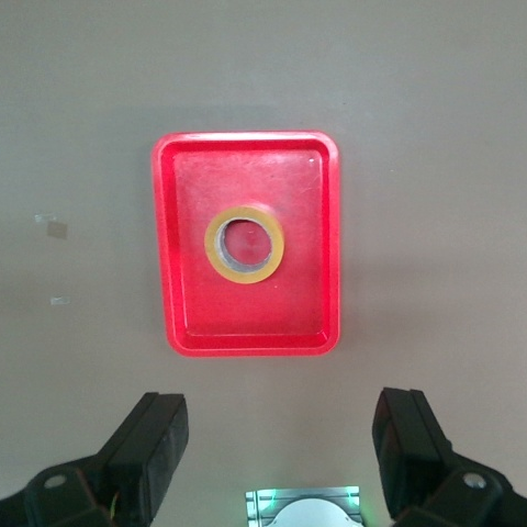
What's the range from the camera to the red tray at pixel [194, 318]?
[A] 15 in [B] 9 in [C] 5 in [D] 26 in
D
What is the Euclidean distance between the tape at pixel [244, 275] and the red tray at pixel [194, 318]?
[A] 1 in [B] 5 in [C] 3 in [D] 2 in
B
Find the depth of the tape at pixel [244, 275].
[A] 24 in [B] 17 in
A
Looking at the tape at pixel [244, 275], how wide is it?
[A] 3 in [B] 4 in
B
